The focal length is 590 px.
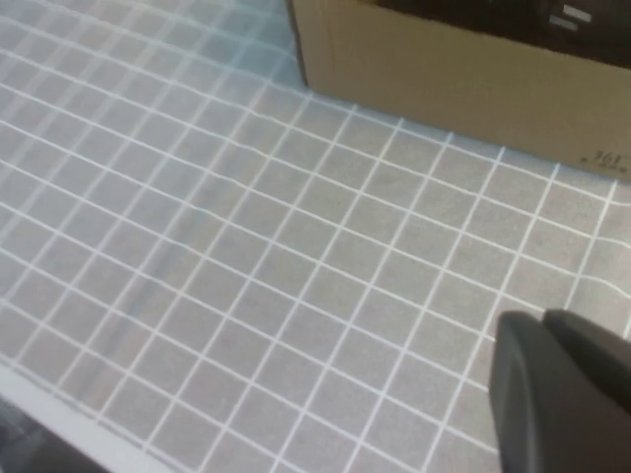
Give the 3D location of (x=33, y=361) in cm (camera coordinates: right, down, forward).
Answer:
(-23.3, 10.0, 51.0)

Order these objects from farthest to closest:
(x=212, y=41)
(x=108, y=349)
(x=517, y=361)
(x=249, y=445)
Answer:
(x=212, y=41) > (x=108, y=349) > (x=249, y=445) > (x=517, y=361)

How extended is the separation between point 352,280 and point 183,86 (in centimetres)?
28.9

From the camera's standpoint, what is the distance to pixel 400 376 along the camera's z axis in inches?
18.06

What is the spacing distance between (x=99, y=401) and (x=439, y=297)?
289mm

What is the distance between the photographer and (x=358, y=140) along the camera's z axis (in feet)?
1.86

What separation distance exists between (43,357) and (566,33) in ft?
1.78

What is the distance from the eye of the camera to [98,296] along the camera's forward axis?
0.53 metres

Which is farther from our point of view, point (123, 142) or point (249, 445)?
point (123, 142)

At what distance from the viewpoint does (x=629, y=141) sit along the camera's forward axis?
45.8cm

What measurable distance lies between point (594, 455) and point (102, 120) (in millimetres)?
630

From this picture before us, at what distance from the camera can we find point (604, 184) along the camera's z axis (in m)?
0.51

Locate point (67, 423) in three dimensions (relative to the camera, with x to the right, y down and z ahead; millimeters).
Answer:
(-192, 145, 480)

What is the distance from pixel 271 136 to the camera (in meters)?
0.58

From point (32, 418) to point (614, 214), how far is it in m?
0.51

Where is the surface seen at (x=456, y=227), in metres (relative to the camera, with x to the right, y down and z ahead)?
(0.129, -0.014, 0.511)

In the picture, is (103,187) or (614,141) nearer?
(614,141)

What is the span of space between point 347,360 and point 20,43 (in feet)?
1.76

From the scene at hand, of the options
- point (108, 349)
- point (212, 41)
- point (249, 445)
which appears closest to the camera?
point (249, 445)

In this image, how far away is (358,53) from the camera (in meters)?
0.50

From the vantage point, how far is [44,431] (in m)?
0.48

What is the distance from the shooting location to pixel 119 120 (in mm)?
619
